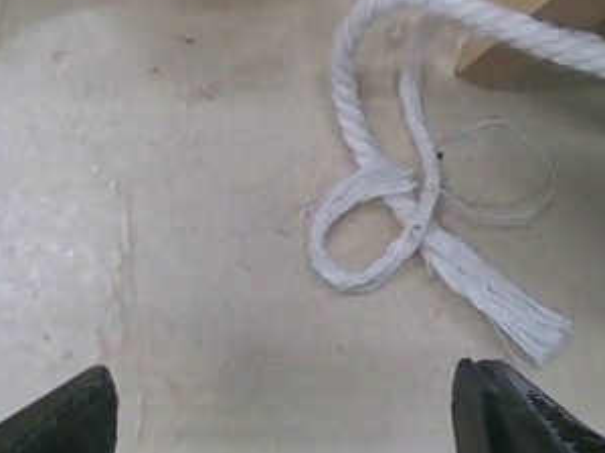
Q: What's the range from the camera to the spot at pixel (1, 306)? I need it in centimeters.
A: Depth: 19.7 centimeters.
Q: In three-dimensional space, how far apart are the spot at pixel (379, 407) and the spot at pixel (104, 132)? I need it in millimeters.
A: Just about 90 millimeters.
